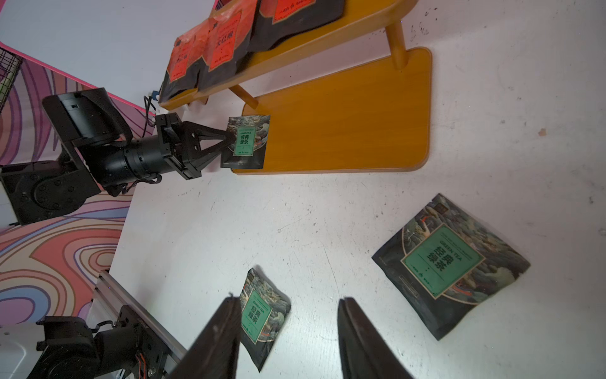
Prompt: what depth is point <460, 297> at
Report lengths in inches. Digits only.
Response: 6.8

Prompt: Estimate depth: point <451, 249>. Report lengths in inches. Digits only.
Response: 7.3

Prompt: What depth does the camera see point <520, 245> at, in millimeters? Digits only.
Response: 167

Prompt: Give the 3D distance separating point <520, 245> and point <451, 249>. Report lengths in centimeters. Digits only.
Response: 4.5

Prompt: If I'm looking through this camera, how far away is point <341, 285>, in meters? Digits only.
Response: 0.231

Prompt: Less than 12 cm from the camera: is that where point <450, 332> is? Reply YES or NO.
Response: NO

